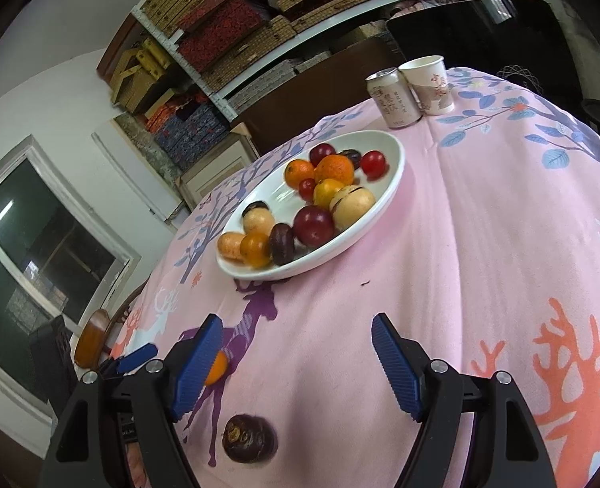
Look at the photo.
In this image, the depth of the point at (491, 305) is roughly 10.9 cm.
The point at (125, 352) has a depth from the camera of 34.6 cm.
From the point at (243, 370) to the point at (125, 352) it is 33.6 cm.
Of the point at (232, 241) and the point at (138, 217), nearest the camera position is the point at (232, 241).
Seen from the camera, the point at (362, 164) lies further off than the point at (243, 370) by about 6.4 cm.
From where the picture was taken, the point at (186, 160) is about 149.6 cm away.
